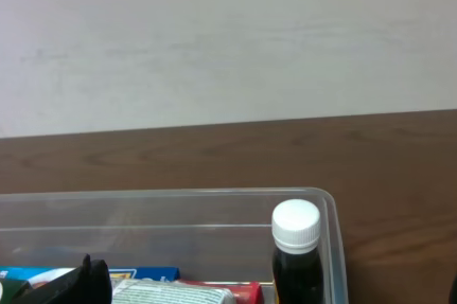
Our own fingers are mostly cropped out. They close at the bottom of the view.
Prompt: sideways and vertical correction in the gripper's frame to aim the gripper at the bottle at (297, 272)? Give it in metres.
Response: right 0.010 metres, then down 0.069 metres

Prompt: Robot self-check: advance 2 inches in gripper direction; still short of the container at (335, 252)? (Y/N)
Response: Y

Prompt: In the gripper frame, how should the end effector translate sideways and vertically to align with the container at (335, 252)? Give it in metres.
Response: right 0.030 metres, then down 0.053 metres

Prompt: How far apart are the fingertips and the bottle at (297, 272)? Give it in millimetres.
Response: around 109 millimetres

